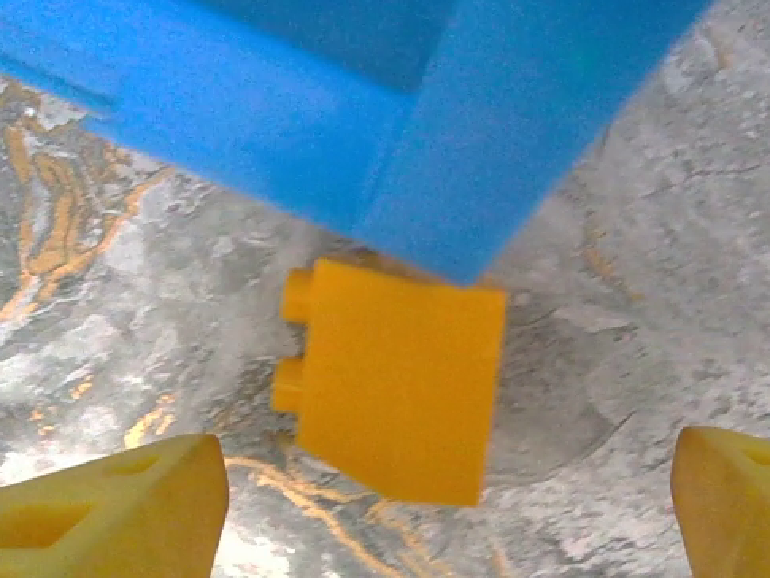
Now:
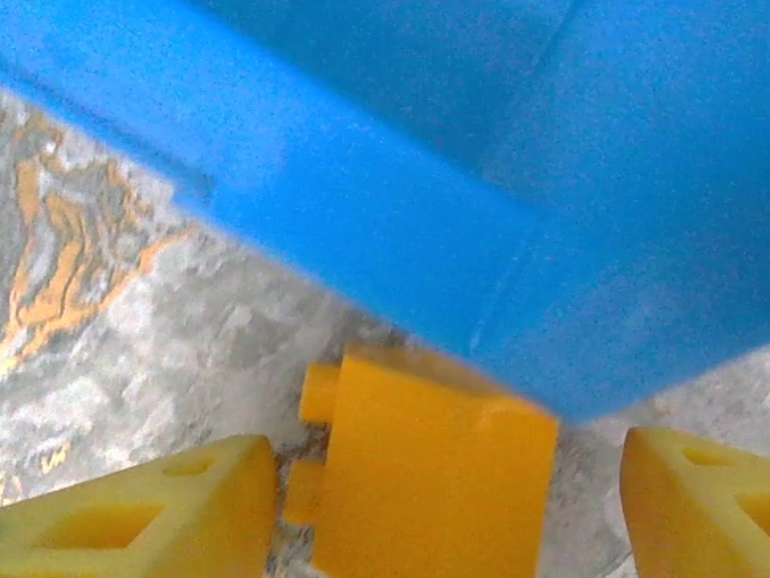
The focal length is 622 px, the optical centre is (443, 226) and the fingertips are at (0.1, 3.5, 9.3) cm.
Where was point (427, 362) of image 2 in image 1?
[398, 267]
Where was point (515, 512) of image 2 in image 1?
[474, 387]
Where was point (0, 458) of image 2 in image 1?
[35, 390]
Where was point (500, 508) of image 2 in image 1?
[460, 385]
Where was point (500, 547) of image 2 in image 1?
[460, 428]
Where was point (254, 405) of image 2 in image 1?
[248, 325]
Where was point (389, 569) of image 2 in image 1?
[371, 448]
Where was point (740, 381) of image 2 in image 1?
[712, 260]
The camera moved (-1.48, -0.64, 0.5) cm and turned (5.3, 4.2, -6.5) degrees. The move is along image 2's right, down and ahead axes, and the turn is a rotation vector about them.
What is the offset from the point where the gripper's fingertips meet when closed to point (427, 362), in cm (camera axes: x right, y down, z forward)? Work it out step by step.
Same point in image 1: (398, 267)
Lens distortion: small
Corrected for the turn = (398, 267) rotated by (-5.3, -4.2, 6.5) degrees = (343, 318)
Parallax in x = 343 − 427 = -84 px
Pixels from centre = 343 − 443 = -100 px
Depth = (focal length × move right − pixels from centre × move ahead) / parallax = (622 × (-1.48) − (-100) × 0.5) / (-84) = (-920.56 − (-50)) / (-84) = -870.56 / (-84) = 10.4 cm
Right of the camera = (x − centre x) × depth / focal length = (427 − 443) × 10.4 / 622 = -0.3 cm
Down from the camera = (y − centre y) × depth / focal length = (362 − 226) × 10.4 / 622 = 2.3 cm
Offset = (right, down, depth) − fingertips = (-0.3, 2.3, 10.4) − (0.1, 3.5, 9.3) = (-0.4, -1.2, 1.1) cm
Between the fingers? no
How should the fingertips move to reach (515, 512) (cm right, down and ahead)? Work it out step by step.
Same point in image 1: (474, 387)
Lens distortion: small
Corrected for the turn = (474, 387) rotated by (-5.3, -4.2, 6.5) degrees = (406, 450)
Parallax in x = 406 − 515 = -109 px
Pixels from centre = 406 − 443 = -37 px
Depth = (focal length × move right − pixels from centre × move ahead) / parallax = (622 × (-1.48) − (-37) × 0.5) / (-109) = (-920.56 − (-18.5)) / (-109) = -902.06 / (-109) = 8.3 cm
Right of the camera = (x − centre x) × depth / focal length = (515 − 443) × 8.3 / 622 = 1.0 cm
Down from the camera = (y − centre y) × depth / focal length = (512 − 226) × 8.3 / 622 = 3.8 cm
Offset = (right, down, depth) − fingertips = (1.0, 3.8, 8.3) − (0.1, 3.5, 9.3) = (0.9, 0.3, -1.0) cm
Between the fingers? yes
